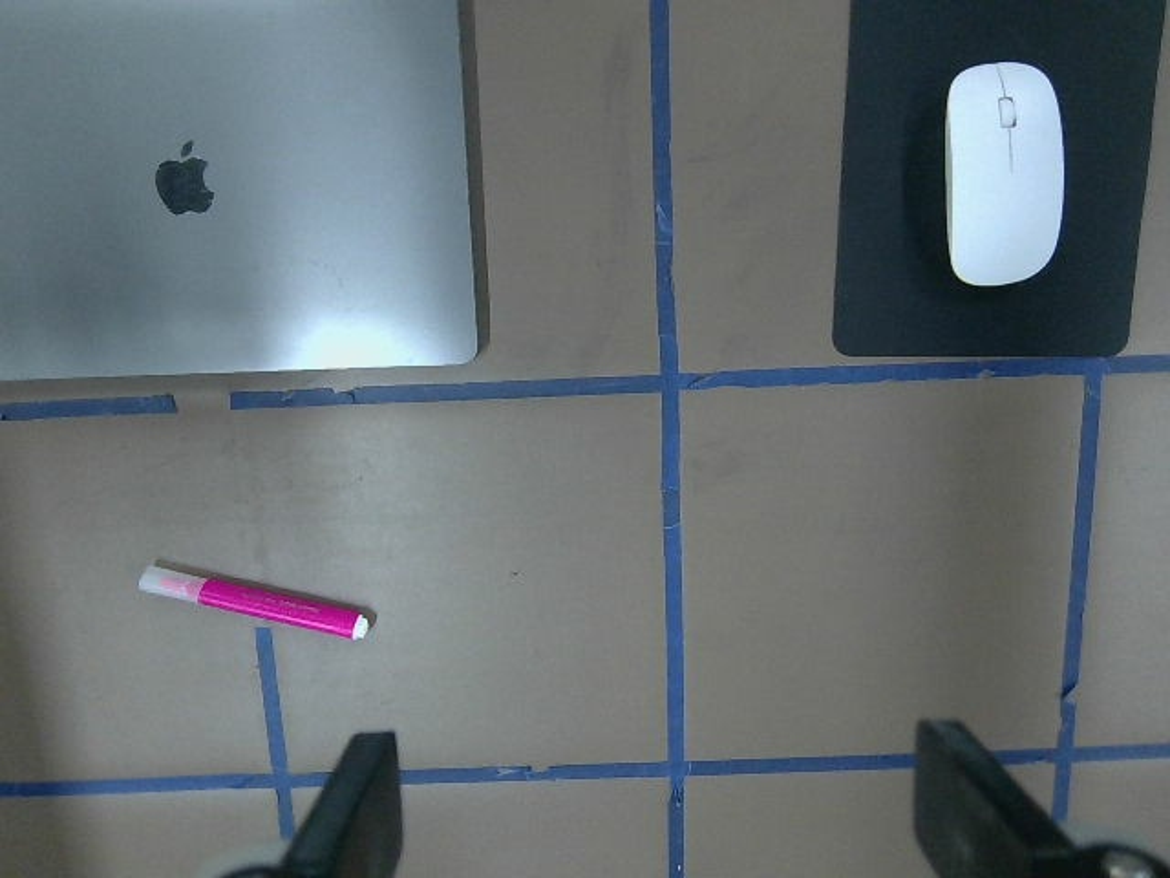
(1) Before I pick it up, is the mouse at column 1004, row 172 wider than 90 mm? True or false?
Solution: False
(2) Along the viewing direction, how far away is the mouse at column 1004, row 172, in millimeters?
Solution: 435 mm
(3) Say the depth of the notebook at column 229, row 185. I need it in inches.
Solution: 17.8 in
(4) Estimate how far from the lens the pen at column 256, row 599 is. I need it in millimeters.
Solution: 497 mm
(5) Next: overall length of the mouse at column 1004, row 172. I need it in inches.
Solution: 4.5 in
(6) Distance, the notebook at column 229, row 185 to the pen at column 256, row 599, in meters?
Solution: 0.235 m
